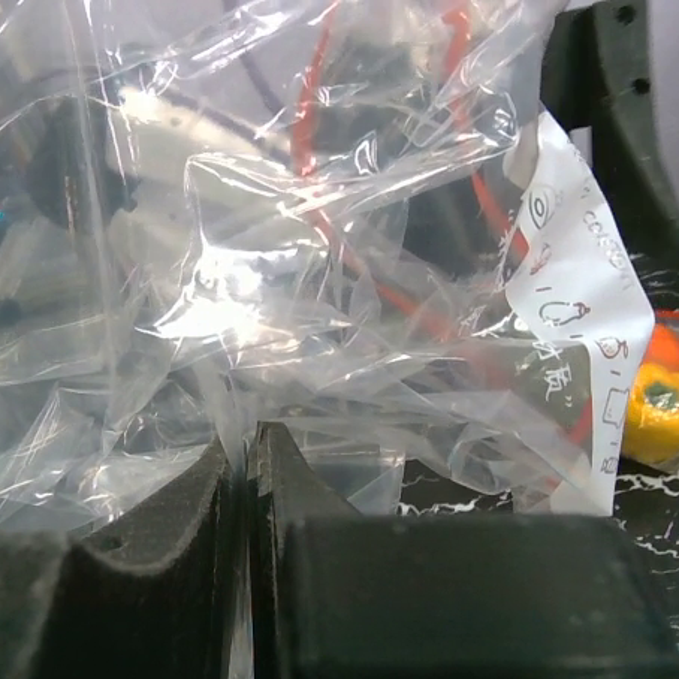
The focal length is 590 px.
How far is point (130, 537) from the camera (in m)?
0.074
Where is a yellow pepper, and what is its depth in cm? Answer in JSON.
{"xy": [664, 407], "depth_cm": 49.4}
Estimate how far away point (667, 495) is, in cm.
51.6
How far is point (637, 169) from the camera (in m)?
0.229
